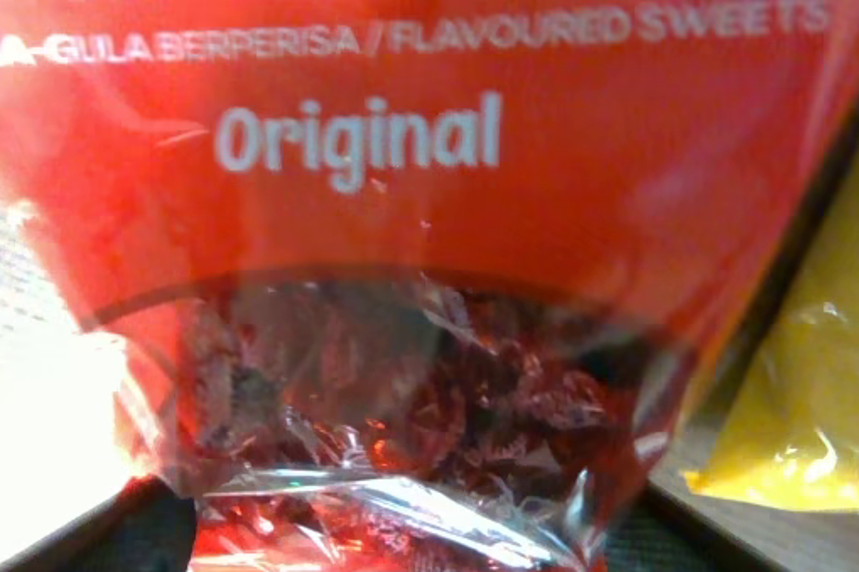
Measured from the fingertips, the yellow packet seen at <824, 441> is 0.067 metres away.
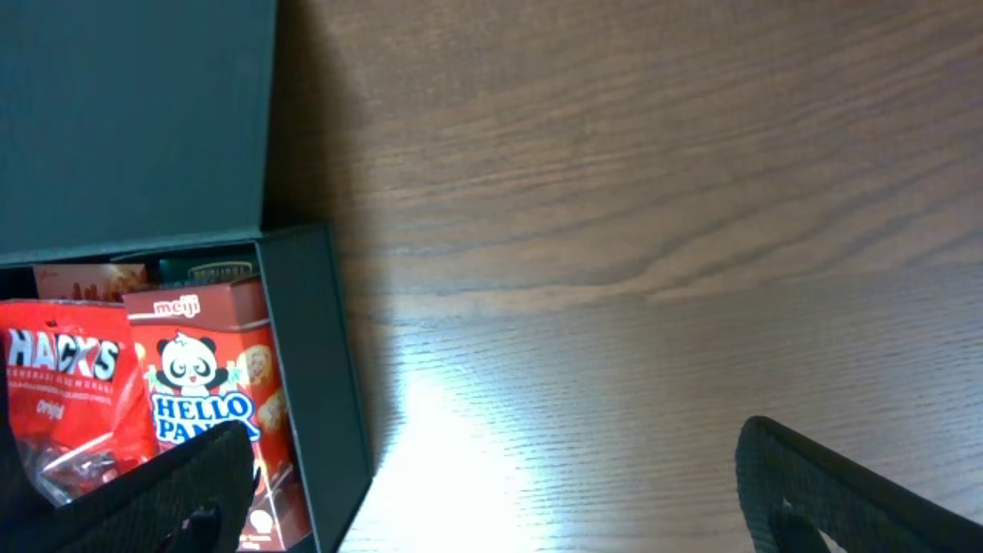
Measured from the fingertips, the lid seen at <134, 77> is 0.285 metres away.
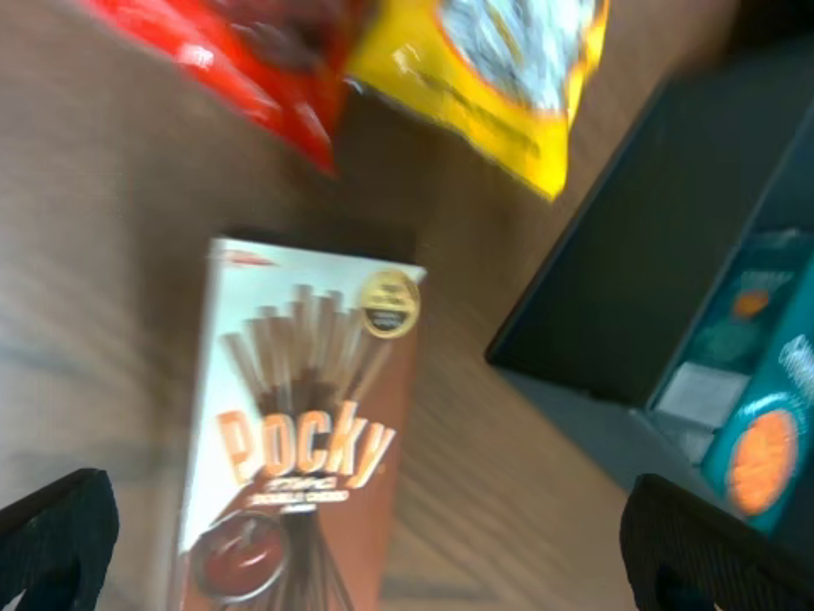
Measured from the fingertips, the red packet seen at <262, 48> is 0.132 metres away.
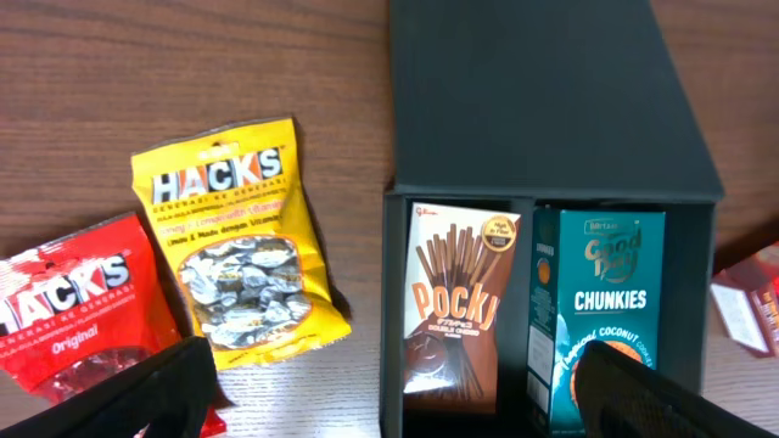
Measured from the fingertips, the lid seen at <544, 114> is 0.201 metres away.
